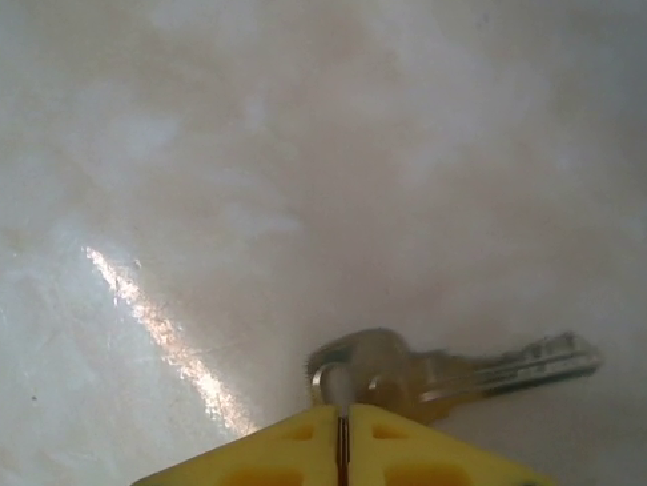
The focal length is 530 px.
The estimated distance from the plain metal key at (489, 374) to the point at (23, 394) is 93 millimetres.
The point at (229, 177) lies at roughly 102 millimetres from the camera.
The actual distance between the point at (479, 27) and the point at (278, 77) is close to 39 millimetres.
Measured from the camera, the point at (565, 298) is 93 millimetres away.
